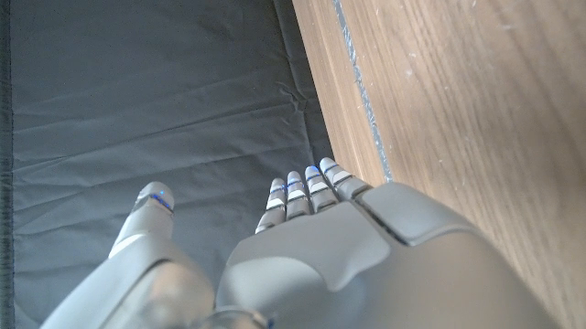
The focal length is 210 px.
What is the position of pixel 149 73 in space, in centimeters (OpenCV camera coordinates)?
(-36.8, -23.4, 54.2)

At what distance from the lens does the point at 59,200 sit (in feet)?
1.63

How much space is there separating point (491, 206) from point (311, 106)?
445 millimetres

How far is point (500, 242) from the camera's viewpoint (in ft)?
0.42

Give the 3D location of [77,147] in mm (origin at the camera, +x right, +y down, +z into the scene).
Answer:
(-534, -51, 518)

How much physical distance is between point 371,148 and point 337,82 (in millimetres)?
137

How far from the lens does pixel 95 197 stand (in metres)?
0.50

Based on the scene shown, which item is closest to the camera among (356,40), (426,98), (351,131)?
(426,98)

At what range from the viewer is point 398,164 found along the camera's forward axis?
0.23m

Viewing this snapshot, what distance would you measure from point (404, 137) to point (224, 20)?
576 mm

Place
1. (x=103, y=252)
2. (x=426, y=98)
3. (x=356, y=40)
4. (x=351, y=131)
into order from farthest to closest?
(x=103, y=252)
(x=351, y=131)
(x=356, y=40)
(x=426, y=98)

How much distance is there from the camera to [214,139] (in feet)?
1.70

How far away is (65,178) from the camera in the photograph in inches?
19.91

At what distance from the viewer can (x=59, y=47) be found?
21.82 inches

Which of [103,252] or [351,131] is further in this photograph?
[103,252]

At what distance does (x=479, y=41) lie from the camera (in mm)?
112

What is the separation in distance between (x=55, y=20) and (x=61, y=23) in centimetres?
2.0

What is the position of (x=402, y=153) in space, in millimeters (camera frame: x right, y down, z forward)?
(119, -15, 214)

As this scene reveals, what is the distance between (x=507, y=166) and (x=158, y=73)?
26.53 inches

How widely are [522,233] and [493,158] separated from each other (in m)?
0.04

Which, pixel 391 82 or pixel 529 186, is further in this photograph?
pixel 391 82

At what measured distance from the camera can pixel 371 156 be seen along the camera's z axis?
0.30 metres

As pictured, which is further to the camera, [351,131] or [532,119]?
[351,131]
